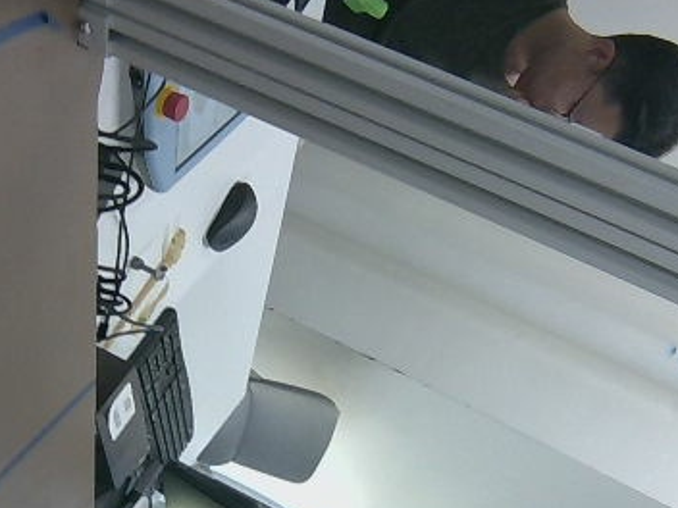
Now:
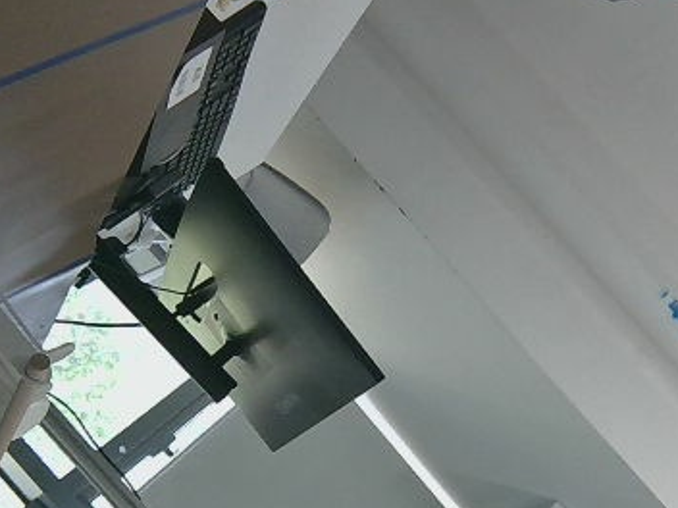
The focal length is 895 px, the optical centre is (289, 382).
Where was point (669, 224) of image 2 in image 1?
hidden
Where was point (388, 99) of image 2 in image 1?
[345, 275]
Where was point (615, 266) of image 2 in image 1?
[614, 342]
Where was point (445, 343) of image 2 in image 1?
[487, 471]
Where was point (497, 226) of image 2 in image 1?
[489, 347]
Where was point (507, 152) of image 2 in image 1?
[471, 279]
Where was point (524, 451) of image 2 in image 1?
out of view
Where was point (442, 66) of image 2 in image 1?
[382, 228]
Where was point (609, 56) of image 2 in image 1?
hidden
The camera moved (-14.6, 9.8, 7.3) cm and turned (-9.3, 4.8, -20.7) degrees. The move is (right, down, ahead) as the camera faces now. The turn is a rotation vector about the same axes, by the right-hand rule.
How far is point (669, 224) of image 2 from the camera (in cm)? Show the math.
Same point in image 1: hidden, so can't triangulate
Depth by eye ≈ 269.0 cm
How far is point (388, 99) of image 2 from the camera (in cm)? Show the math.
Same point in image 1: (345, 275)
Lens distortion: small
Corrected for the turn = (345, 275) rotated by (9.3, -4.8, 20.7) degrees = (334, 141)
Disparity in x = 334 - 388 = -54 px
Pixels from centre = 334 - 289 = 45 px
Depth = (focal length * move right - pixels from centre * move ahead) / disparity = (895 * (-14.6) - 45 * 7.3) / (-54) = (-13067 - 328.5) / (-54) = -13395.5 / (-54) = 248.1 cm
